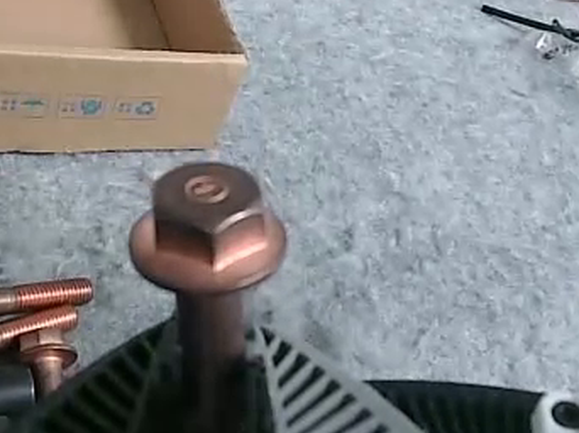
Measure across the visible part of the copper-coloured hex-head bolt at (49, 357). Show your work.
Real size ≈ 1.3 cm
Edges: (31, 367), (71, 346)
Size in the image = √((71 − 31)² + (367 − 346)²) = 45 px
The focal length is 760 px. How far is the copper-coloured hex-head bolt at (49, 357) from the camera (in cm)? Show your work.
Distance from the camera = focal length × real size / size in the image = 760 × 1.3 / 45 = 22.0 cm
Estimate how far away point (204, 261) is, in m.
0.098
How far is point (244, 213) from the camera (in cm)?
9.8
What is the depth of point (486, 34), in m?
0.428
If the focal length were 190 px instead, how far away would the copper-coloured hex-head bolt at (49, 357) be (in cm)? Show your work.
Distance from the camera = focal length × real size / size in the image = 190 × 1.3 / 45 = 5.5 cm
